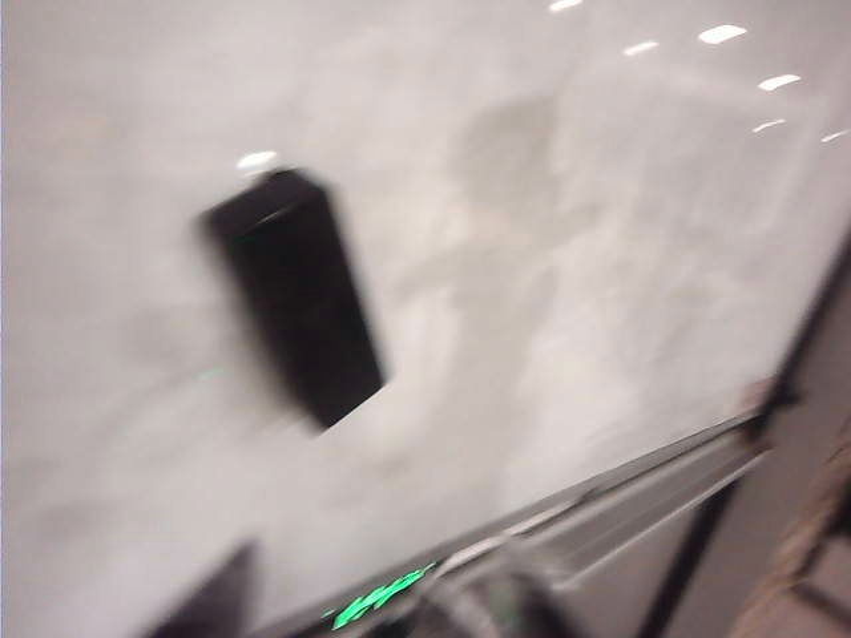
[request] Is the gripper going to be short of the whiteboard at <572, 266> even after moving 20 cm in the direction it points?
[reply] Yes.
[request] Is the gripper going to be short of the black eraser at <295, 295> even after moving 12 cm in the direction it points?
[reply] Yes.
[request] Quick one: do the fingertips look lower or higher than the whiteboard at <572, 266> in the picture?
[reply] Lower.
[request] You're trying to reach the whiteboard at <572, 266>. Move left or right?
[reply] right
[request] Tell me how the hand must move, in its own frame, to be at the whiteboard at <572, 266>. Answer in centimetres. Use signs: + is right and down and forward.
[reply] 10.5, 10.0, 34.3
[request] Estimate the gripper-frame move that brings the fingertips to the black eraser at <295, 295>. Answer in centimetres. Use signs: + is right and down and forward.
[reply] -5.2, 3.5, 16.2
